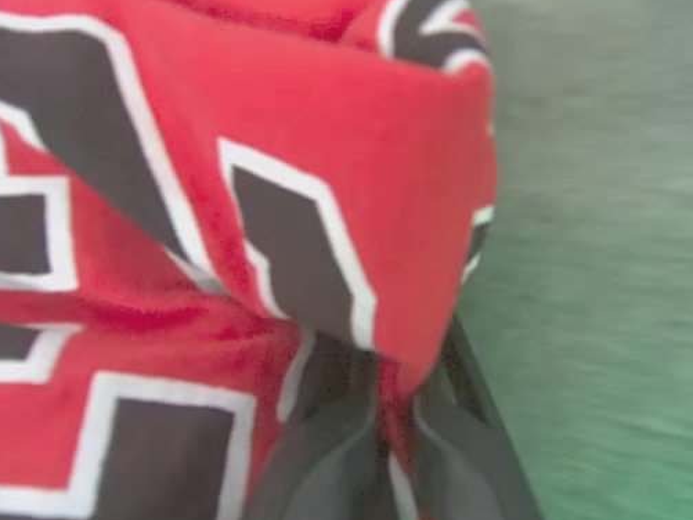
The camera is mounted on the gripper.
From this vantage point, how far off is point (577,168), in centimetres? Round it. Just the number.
9

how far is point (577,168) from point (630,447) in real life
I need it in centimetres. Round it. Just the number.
4

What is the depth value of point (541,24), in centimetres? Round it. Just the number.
9

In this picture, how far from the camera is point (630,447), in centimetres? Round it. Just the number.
9

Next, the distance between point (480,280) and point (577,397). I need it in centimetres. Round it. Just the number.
2

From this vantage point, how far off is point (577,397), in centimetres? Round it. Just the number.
9

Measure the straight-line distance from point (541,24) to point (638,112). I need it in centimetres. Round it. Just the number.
2

